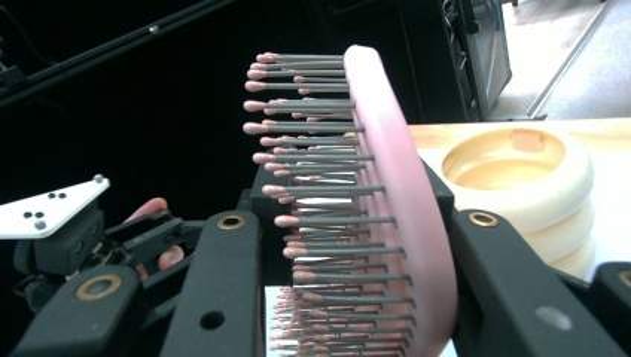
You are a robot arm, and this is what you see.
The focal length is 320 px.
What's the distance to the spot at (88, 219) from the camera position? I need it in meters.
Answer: 0.234 m
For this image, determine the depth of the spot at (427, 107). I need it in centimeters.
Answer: 147.2 cm
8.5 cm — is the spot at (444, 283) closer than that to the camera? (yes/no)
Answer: yes
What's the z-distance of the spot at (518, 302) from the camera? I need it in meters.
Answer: 0.052 m
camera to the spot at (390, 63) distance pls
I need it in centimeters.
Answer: 135.2 cm
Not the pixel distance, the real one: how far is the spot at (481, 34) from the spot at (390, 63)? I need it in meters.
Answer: 0.532 m
